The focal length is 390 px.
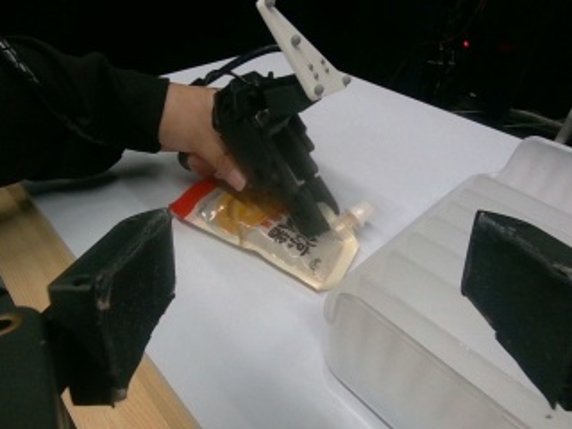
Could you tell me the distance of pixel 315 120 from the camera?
1.688 ft

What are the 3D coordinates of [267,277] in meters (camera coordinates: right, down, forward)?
(-0.015, 0.049, 0.302)

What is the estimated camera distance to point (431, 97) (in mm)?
1908

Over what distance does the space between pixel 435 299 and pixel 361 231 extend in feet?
0.433

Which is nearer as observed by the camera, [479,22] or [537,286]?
[537,286]

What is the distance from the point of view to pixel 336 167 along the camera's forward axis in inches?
16.90

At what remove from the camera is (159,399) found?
243 millimetres

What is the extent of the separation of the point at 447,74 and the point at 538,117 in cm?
55.7

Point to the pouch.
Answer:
(260, 235)

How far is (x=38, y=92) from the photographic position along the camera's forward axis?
28.7cm

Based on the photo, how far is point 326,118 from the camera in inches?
20.42

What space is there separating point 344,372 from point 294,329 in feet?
0.173

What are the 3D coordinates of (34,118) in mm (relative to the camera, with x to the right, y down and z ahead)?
(-194, -74, 294)

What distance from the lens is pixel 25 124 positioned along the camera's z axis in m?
0.291

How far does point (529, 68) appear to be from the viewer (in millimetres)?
1557

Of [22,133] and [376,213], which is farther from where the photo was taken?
[376,213]

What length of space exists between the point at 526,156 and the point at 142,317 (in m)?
0.328

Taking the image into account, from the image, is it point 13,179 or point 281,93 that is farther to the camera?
point 13,179
